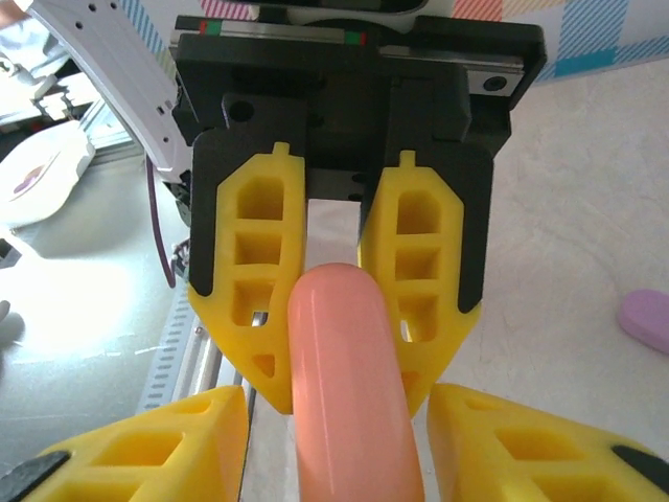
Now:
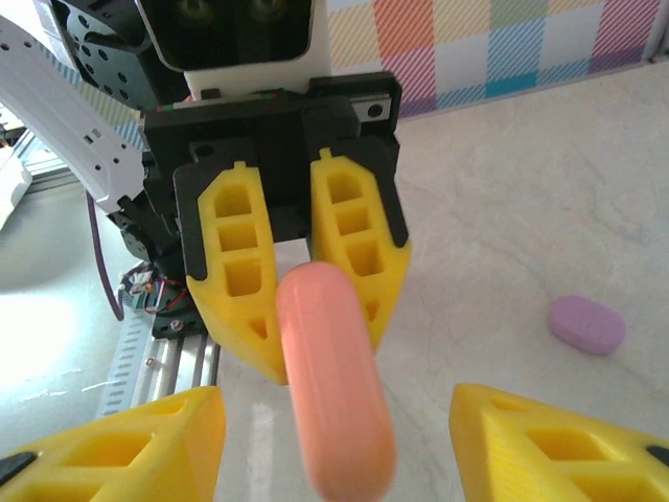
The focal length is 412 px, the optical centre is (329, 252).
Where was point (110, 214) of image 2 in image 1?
[168, 183]
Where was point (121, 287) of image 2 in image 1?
[174, 257]
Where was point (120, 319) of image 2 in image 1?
[172, 286]
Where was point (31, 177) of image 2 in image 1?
[95, 150]
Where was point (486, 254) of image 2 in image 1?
[549, 242]
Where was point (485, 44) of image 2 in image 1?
[559, 18]
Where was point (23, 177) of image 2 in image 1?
[87, 150]
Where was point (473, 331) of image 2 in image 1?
[530, 321]
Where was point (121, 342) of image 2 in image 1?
[173, 309]
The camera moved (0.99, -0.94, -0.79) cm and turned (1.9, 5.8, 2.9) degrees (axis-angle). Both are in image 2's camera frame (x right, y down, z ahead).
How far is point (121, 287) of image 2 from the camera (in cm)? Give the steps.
Same point in image 1: (174, 257)
Lens distortion: small
Without the rotation = (174, 257) rotated by (-1.9, -5.8, -2.9) degrees = (125, 281)
Shift in y = 281 - 287 = -6 px, too small to triangulate
Depth ≈ 54.8 cm
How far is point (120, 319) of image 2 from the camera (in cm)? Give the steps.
Same point in image 1: (172, 286)
Lens distortion: small
Without the rotation = (172, 286) rotated by (-1.9, -5.8, -2.9) degrees = (124, 311)
Shift in y = 311 - 319 = -8 px, too small to triangulate
Depth ≈ 51.9 cm
